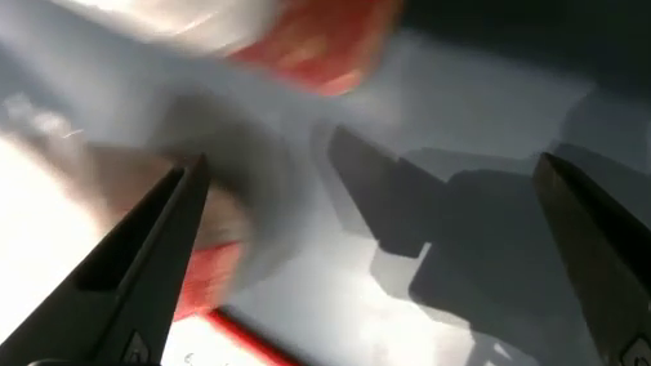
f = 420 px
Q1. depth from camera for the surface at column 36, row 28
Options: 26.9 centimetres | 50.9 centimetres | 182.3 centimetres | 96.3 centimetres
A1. 26.9 centimetres

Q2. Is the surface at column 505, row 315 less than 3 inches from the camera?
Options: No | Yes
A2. No

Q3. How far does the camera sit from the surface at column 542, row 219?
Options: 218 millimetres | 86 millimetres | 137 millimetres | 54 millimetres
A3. 137 millimetres

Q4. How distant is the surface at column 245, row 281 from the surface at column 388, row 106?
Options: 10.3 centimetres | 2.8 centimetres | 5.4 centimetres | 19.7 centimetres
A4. 10.3 centimetres

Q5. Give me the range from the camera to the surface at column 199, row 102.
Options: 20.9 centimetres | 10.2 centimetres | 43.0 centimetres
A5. 20.9 centimetres

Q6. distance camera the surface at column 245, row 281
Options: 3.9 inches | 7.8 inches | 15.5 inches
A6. 7.8 inches

